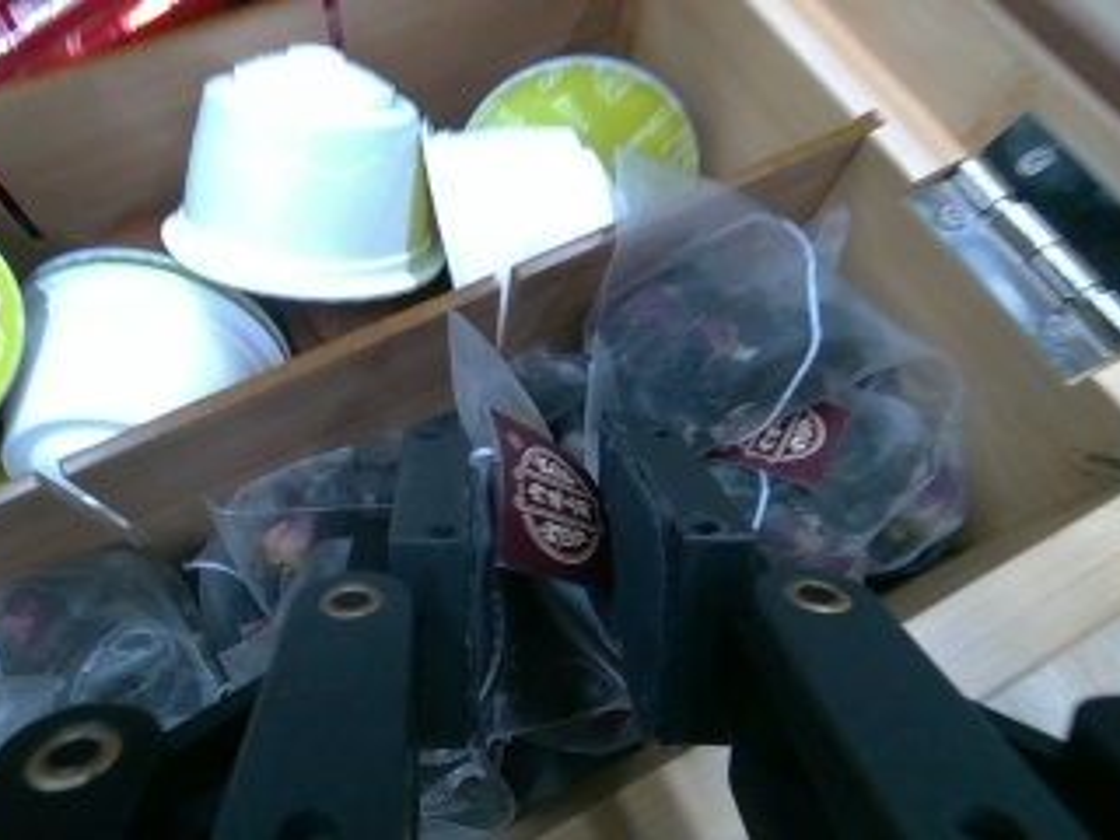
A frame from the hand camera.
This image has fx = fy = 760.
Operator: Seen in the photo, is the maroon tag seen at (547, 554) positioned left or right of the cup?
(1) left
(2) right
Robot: 2
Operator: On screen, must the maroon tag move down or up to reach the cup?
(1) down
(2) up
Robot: 2
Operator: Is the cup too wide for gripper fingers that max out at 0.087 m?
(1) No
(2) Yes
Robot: 1
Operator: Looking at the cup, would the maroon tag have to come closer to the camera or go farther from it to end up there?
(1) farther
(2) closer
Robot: 1
